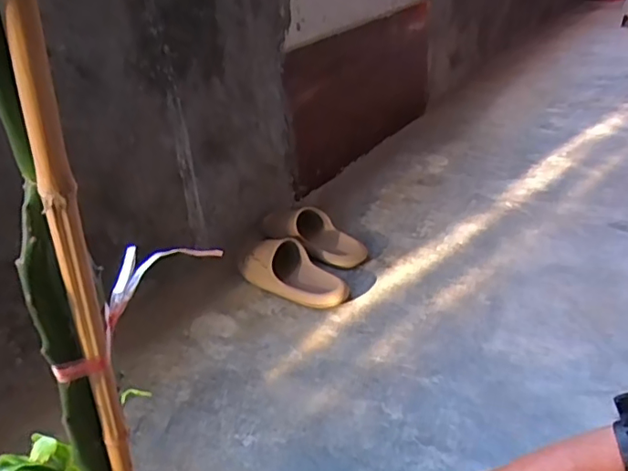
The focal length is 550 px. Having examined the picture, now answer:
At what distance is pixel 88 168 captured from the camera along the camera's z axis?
0.910 metres

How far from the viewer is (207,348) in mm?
980

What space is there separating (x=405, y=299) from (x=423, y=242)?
199 millimetres

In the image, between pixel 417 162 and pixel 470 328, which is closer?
pixel 470 328

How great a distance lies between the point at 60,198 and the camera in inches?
9.71

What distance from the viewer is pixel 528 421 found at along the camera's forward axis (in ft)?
2.658

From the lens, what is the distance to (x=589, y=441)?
356 millimetres

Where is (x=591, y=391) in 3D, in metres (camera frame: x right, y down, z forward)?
(0.427, 0.240, 0.844)

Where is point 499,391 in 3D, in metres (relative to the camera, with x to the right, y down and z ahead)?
(0.293, 0.245, 0.863)

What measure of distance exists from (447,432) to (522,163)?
96.3cm

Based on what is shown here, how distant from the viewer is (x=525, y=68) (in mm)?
2374

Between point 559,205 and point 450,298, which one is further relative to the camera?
point 559,205

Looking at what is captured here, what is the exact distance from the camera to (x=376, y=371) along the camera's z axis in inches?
36.28

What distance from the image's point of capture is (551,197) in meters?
1.376

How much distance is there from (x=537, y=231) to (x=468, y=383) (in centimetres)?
51.2

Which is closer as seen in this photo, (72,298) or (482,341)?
(72,298)

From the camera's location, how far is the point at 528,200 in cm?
136.5

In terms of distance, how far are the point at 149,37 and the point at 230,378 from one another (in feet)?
1.916

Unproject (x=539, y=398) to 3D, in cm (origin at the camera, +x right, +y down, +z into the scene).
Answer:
(34.6, 25.0, 84.1)

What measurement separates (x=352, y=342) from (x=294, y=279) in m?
0.182

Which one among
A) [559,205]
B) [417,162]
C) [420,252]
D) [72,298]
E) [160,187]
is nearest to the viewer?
[72,298]

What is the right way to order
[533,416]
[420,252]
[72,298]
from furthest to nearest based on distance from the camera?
1. [420,252]
2. [533,416]
3. [72,298]

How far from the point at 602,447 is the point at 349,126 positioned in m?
1.656
